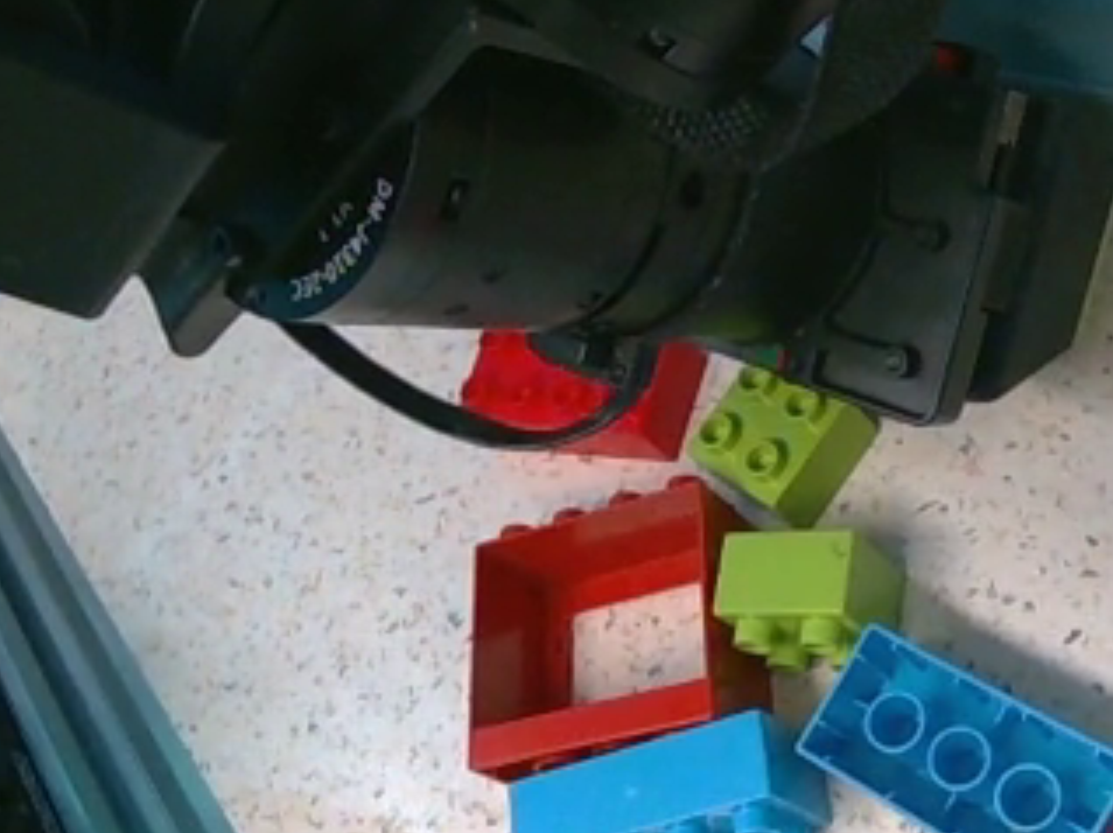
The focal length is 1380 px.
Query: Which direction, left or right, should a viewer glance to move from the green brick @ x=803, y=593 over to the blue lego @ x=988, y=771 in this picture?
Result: Right
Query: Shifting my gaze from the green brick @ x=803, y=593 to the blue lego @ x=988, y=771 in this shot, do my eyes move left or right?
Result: Right
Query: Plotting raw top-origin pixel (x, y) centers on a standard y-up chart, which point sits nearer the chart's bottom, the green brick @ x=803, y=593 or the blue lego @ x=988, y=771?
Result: The green brick
